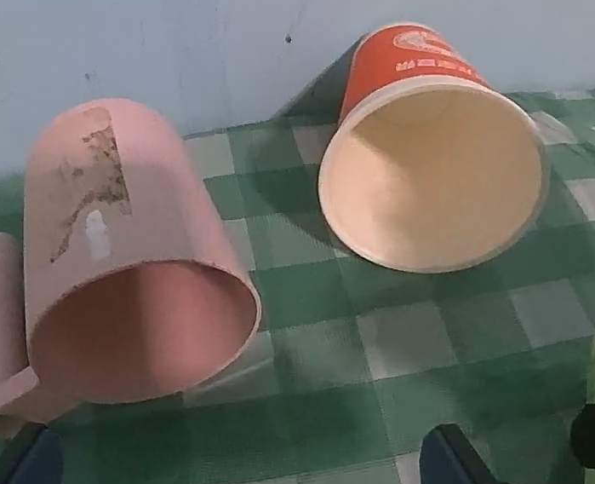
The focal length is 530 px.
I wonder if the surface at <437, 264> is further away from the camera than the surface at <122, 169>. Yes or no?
Yes.

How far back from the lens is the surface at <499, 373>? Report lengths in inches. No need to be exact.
Approx. 7 inches.

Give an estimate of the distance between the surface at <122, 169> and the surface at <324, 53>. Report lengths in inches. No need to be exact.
Approx. 6 inches.

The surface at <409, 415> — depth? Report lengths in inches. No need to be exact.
Approx. 7 inches.

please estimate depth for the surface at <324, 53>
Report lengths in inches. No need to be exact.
Approx. 10 inches.

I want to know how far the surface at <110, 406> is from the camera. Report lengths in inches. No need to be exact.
Approx. 7 inches.

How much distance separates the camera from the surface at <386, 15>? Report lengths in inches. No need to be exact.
Approx. 10 inches.

